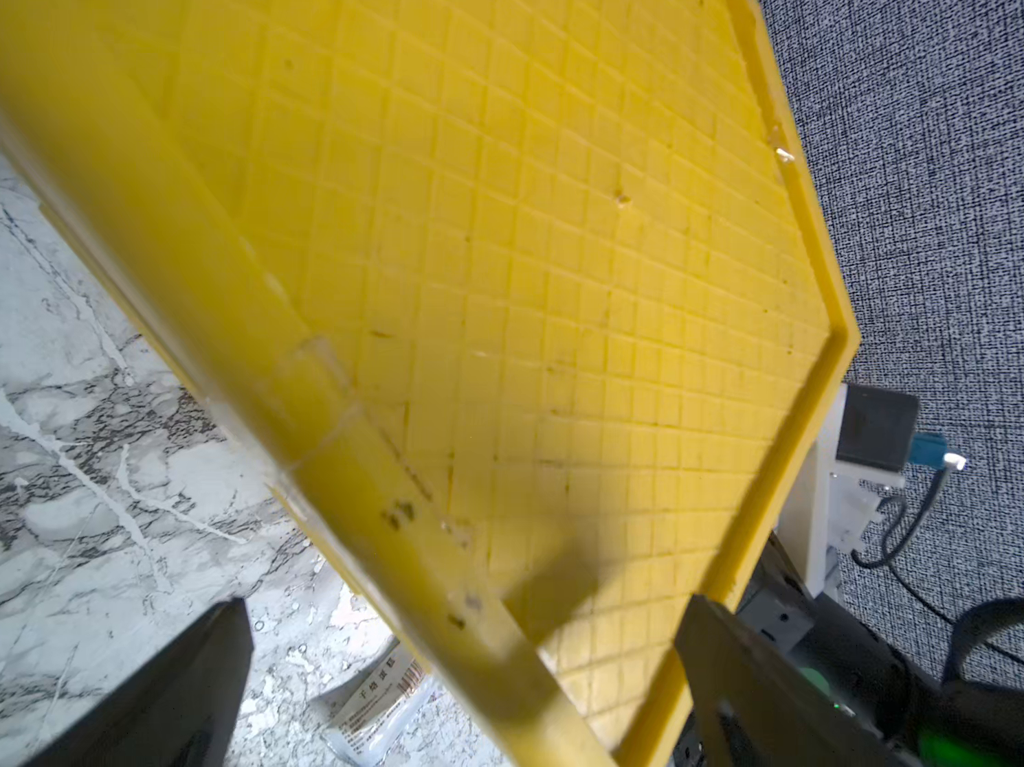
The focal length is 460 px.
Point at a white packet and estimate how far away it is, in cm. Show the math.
Position in the image: (363, 730)
Edge pixels: (356, 690), (404, 727)
Size in pixels = sqrt((404 - 356)^2 + (727 - 690)^2) = 61 px
Actual size: about 3.6 cm
Distance from the camera = focal length * actual size / size in pixels = 460 * 3.6 / 61 = 27.1 cm
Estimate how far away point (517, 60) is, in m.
0.096
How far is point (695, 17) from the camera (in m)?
0.134
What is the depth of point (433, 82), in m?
0.087
